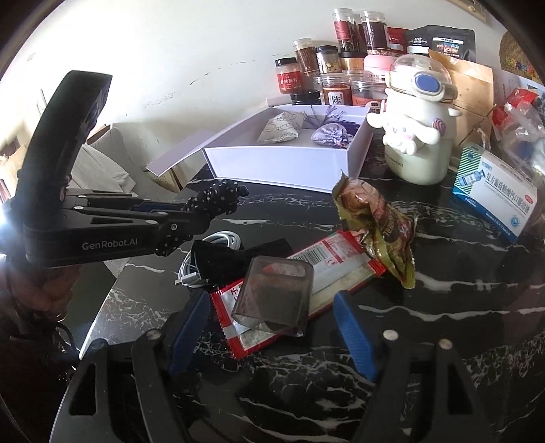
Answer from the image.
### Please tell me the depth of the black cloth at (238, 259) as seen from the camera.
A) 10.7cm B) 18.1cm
B

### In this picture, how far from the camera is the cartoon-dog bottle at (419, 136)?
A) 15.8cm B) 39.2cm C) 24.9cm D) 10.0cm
A

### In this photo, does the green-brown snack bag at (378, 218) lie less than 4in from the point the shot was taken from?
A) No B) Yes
A

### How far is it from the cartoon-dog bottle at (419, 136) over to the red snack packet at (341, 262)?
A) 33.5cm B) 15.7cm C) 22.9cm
B

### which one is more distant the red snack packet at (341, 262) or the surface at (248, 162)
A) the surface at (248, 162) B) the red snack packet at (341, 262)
A

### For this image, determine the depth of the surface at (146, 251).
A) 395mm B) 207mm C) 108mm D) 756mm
C

